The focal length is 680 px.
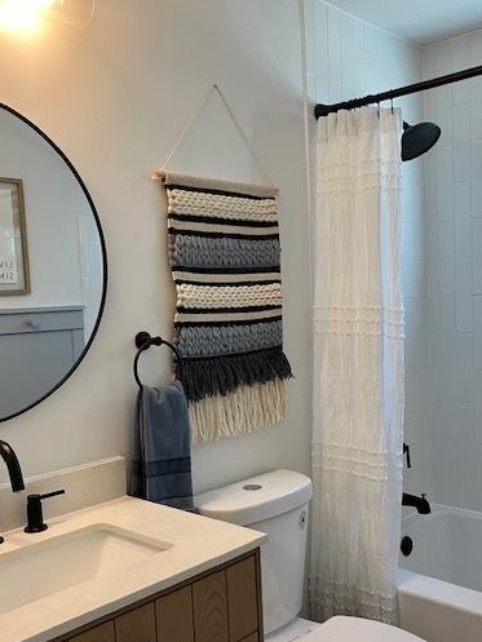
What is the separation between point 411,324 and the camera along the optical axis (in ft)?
9.65

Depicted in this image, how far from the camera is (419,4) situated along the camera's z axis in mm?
2519

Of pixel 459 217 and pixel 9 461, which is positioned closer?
pixel 9 461

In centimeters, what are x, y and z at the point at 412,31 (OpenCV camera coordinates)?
(70, -117, 280)

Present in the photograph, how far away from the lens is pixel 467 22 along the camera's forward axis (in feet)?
8.92

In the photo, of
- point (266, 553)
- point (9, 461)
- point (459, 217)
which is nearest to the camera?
point (9, 461)

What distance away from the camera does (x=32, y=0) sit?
163 cm

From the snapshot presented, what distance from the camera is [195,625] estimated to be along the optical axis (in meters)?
1.37

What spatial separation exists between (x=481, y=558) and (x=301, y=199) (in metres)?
1.70

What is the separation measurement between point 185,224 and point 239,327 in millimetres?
367

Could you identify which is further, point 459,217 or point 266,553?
point 459,217

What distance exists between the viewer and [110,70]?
6.06ft

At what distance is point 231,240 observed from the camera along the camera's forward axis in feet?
6.87

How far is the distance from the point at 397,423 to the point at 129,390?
888 millimetres

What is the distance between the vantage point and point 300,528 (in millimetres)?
2044

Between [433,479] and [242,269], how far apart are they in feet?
4.97

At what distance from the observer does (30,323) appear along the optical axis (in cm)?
166

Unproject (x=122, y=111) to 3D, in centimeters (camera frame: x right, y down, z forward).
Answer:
(-32, -56, 187)

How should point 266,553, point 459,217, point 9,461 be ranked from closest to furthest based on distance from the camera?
point 9,461 < point 266,553 < point 459,217

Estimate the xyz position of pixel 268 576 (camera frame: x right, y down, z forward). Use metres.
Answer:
(0.08, 0.75, 1.94)

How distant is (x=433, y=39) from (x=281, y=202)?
1178 millimetres

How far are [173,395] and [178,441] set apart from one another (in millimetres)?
124
